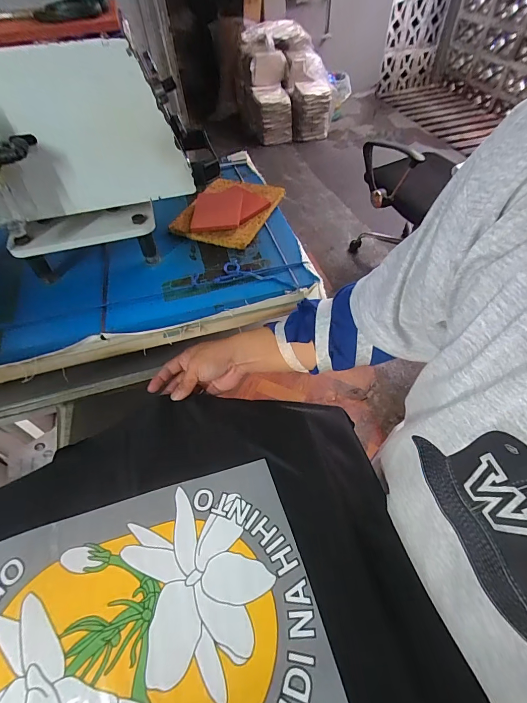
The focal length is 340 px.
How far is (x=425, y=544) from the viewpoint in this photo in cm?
32.8

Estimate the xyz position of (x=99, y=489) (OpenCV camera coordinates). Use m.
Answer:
(-0.207, 0.174, 0.433)

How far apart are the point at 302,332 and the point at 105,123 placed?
1.043 ft

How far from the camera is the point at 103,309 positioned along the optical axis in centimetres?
46.3

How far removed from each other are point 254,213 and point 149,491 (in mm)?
444

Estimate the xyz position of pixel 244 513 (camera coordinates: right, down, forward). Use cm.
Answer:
(-2.3, 19.5, 41.4)

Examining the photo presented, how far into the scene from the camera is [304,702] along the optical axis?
31.5 cm

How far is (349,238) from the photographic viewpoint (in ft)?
7.59

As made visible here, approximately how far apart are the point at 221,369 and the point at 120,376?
0.20m

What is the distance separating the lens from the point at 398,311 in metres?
0.35

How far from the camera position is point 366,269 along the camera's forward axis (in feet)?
6.96

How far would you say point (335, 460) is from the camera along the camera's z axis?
45.6cm

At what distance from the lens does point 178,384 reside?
1.664 ft

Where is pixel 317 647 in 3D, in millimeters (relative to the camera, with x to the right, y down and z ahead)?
(53, 292, 339)

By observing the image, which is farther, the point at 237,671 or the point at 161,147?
the point at 161,147

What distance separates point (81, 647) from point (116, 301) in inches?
15.23

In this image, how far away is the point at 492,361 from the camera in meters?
0.21

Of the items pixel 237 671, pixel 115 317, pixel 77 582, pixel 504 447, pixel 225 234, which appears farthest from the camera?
pixel 225 234

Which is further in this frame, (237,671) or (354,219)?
(354,219)

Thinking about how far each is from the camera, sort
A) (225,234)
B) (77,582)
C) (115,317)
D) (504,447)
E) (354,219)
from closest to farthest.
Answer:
(504,447) → (77,582) → (115,317) → (225,234) → (354,219)

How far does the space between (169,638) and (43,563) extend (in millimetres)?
169

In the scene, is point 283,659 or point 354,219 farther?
point 354,219

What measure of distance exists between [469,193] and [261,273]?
0.989ft
